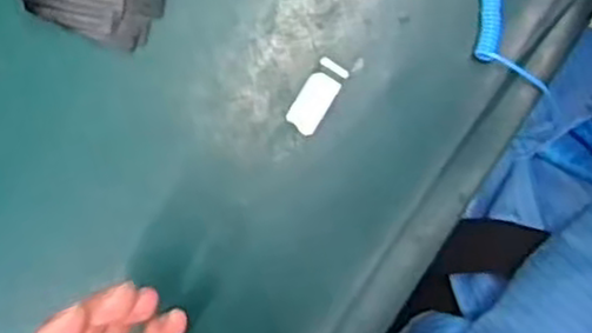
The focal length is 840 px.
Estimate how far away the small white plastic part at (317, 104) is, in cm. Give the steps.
Edges: (329, 75), (296, 130)
Actual size: about 3.1 cm
Size in the image = sqrt((329 - 296)^2 + (130 - 75)^2) = 64 px
Depth = focal length * actual size / size in the image = 840 * 3.1 / 64 = 40.7 cm
